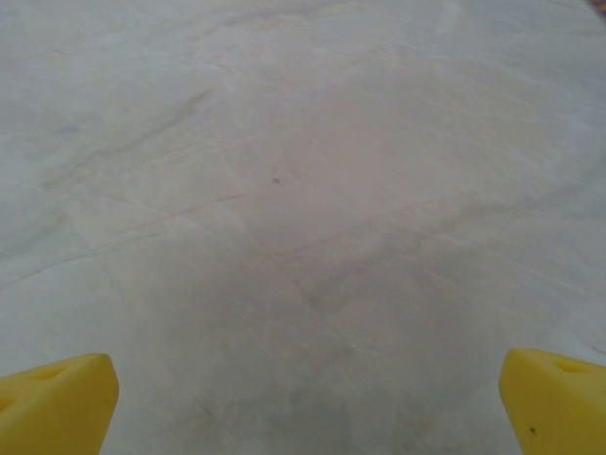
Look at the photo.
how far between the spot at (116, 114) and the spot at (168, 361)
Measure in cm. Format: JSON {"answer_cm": 13.2}
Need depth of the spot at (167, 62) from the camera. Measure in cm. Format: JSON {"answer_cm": 21.8}
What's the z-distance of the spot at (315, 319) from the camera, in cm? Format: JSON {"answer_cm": 15.2}
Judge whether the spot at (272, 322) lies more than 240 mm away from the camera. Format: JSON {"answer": false}
